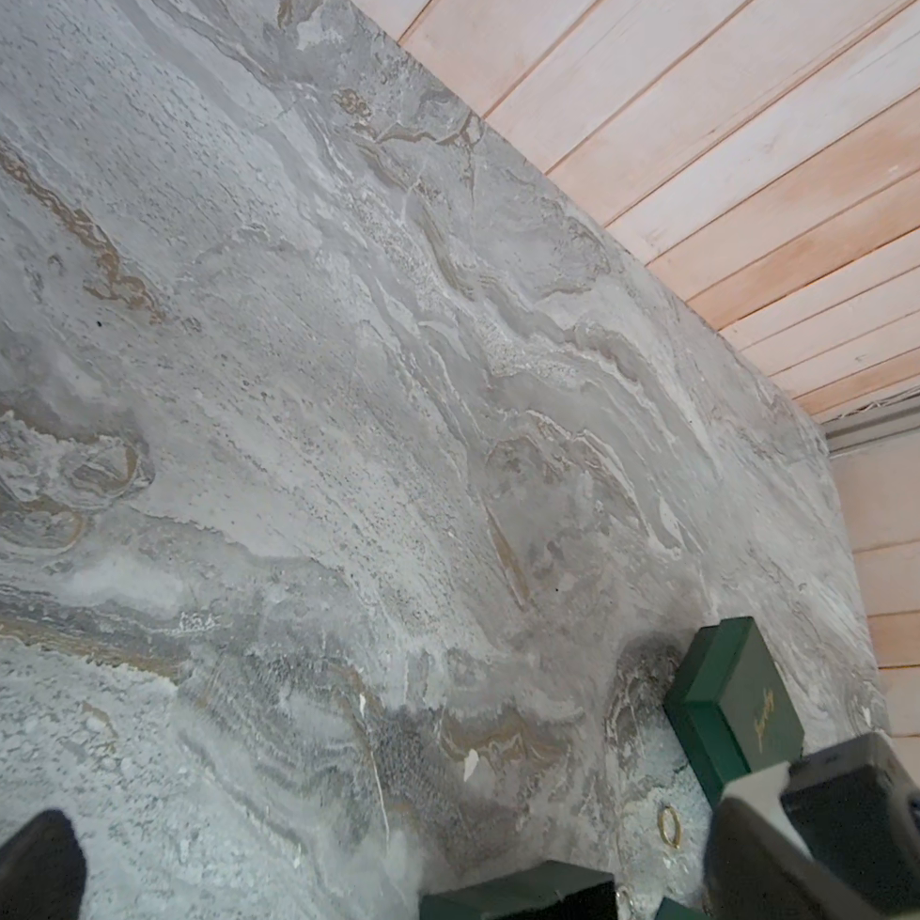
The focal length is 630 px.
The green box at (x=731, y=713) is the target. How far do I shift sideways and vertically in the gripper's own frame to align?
To line the gripper up with the green box at (x=731, y=713) in its own frame, it should move 7.4 inches to the right and 7.1 inches down.
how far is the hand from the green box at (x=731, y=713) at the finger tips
The separation between the fingertips and the green box at (x=731, y=713) measures 12.7 inches.
